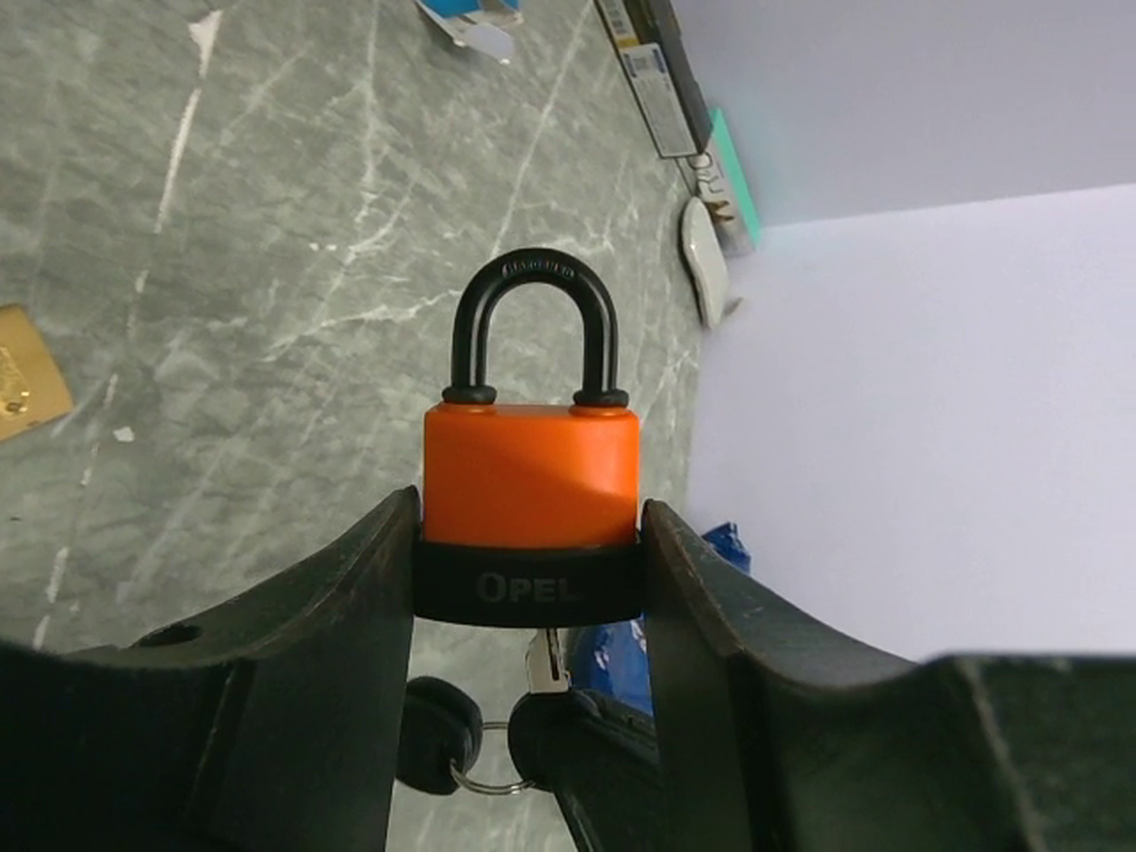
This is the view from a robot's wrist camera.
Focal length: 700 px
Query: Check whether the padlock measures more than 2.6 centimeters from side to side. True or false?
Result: true
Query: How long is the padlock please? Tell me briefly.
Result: Probably 7.1 centimeters.
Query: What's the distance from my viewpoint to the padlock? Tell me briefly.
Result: Roughly 12.8 centimeters.
